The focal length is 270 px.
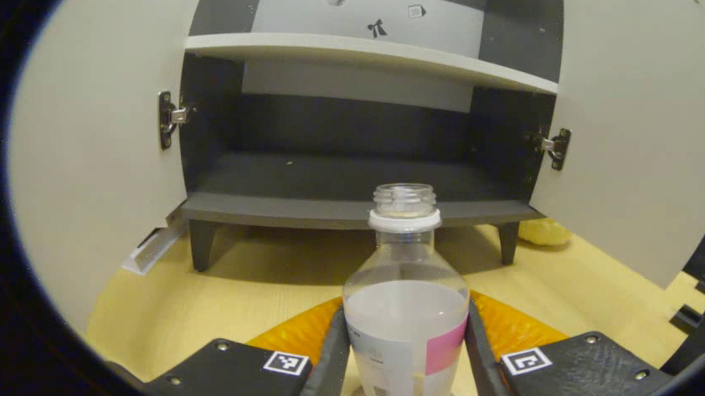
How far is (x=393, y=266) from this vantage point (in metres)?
0.109

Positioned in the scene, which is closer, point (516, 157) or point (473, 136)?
point (516, 157)

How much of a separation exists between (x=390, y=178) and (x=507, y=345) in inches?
12.61

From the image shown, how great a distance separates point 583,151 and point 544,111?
9.5cm

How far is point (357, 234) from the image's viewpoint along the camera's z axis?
17.71 inches

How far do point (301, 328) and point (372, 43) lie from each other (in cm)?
25.8

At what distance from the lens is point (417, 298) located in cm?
10.0

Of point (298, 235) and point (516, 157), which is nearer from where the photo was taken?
point (516, 157)

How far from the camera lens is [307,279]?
350 mm

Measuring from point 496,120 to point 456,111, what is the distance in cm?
11.1

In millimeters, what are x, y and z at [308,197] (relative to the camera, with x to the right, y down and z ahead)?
(-52, 0, 314)

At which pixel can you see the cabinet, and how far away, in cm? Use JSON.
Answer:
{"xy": [373, 107], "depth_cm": 47.1}

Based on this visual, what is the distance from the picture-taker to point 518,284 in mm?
334

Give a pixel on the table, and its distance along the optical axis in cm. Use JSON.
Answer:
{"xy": [263, 284], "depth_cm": 33.1}

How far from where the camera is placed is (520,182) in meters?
0.341

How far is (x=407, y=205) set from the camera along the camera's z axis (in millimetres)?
108

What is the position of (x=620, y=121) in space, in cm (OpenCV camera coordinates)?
(27.3, -7.9, 16.0)

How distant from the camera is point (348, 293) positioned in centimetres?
11.5

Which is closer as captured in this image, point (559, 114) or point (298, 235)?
point (559, 114)
